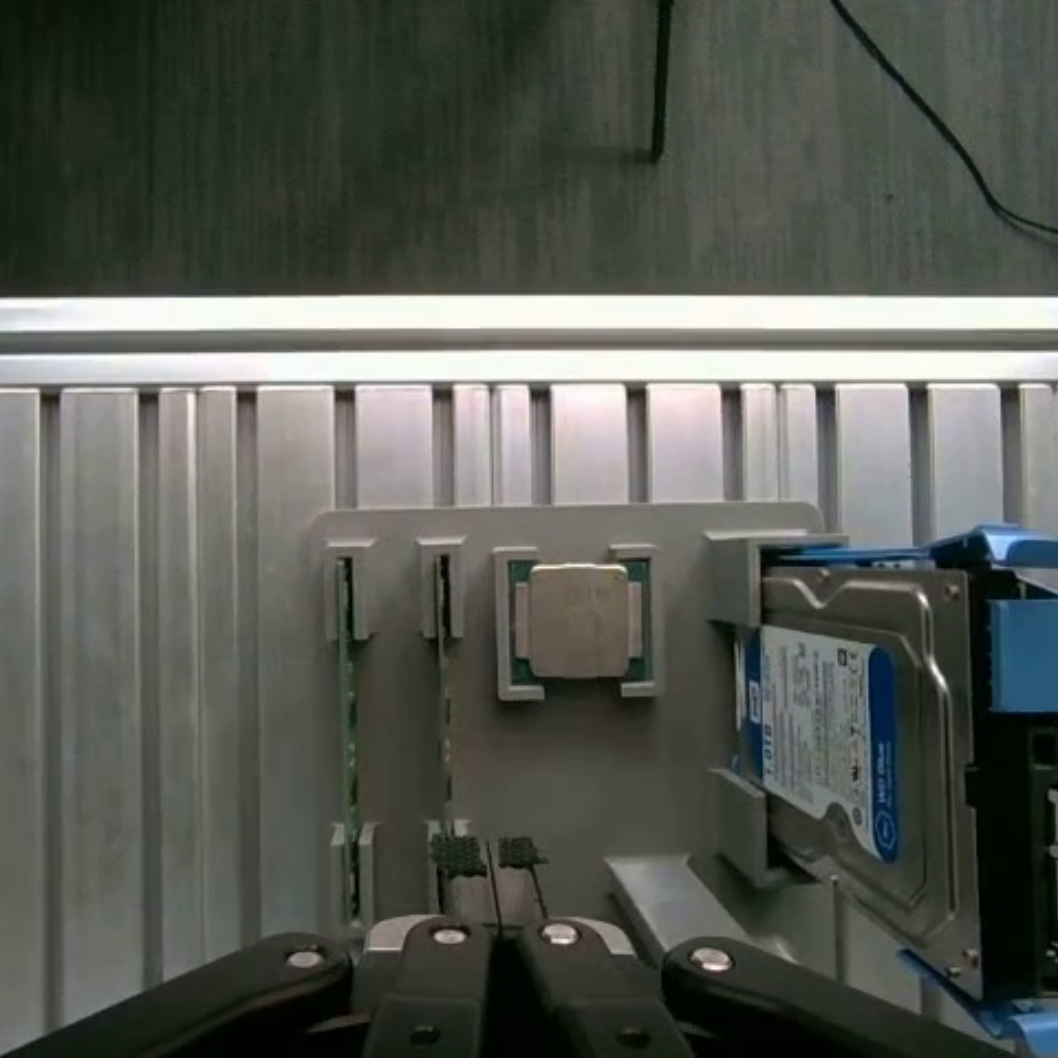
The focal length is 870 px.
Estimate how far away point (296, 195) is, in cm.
120.0
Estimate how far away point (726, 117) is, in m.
1.25
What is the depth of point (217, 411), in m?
0.35
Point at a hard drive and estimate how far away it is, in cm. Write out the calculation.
Pixel: (865, 737)
Endpoints: (878, 569), (909, 947)
Span in pixels = √((909 − 878)² + (947 − 569)²) = 379 px
Real span ≈ 10.0 cm
Depth = focal length × real span ÷ span in pixels = 870 × 10.0 ÷ 379 = 23.0 cm
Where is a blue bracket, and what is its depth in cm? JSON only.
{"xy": [1045, 1026], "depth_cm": 19.2}
